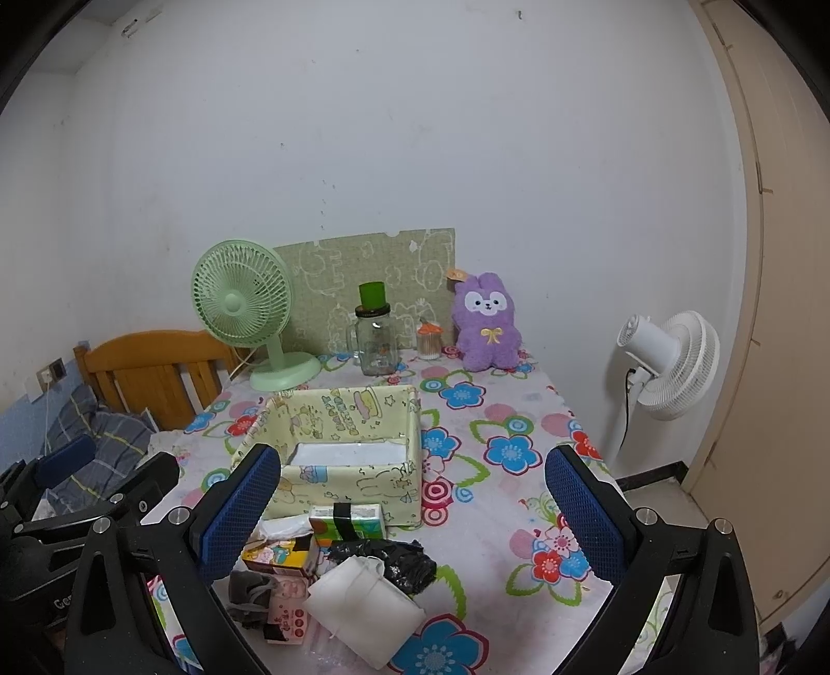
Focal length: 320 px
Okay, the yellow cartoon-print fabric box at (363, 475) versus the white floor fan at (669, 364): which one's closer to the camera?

The yellow cartoon-print fabric box

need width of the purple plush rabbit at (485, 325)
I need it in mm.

127 millimeters

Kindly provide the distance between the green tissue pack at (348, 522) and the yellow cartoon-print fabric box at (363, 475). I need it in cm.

5.4 centimeters

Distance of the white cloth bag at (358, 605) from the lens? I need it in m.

0.197 meters

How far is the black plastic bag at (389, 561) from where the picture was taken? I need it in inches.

9.6 inches

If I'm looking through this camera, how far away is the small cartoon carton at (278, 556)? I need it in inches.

9.9 inches

